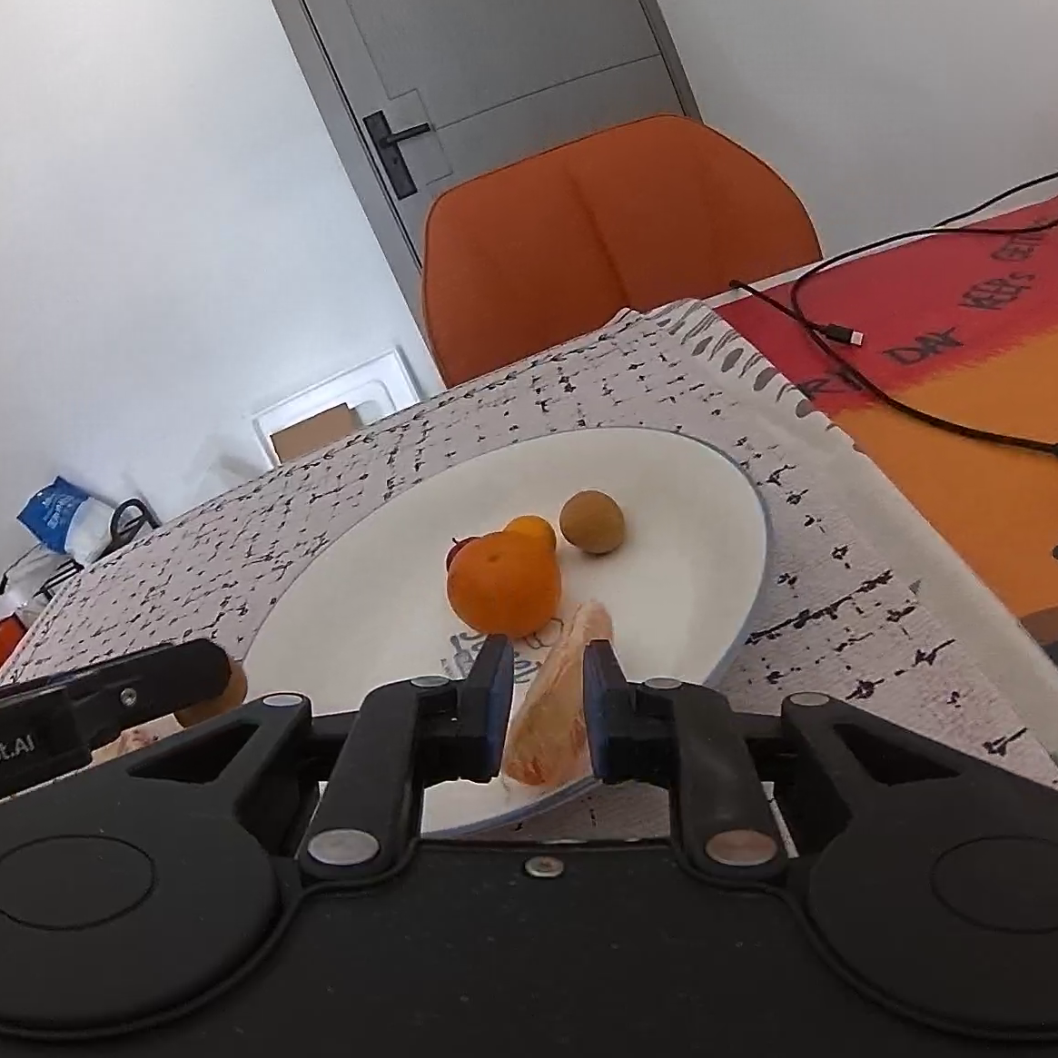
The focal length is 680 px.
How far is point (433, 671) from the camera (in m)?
0.257
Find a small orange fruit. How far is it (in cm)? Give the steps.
Position in the image: (502, 585)
Edges: (448, 574), (560, 592)
Span in pixels = sqrt((560 - 448)^2 + (592 - 574)^2) = 113 px
True span ≈ 4.2 cm
Depth = focal length * true span / span in pixels = 680 * 4.2 / 113 = 25.3 cm
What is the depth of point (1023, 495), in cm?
21.9
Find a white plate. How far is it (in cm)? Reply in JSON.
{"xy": [366, 617], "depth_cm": 28.8}
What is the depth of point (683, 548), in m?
0.245
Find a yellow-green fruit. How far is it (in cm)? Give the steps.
Position in the image: (593, 523)
Edges: (564, 504), (623, 540)
Span in pixels = sqrt((623 - 564)^2 + (540 - 504)^2) = 69 px
True span ≈ 2.8 cm
Depth = focal length * true span / span in pixels = 680 * 2.8 / 69 = 27.6 cm
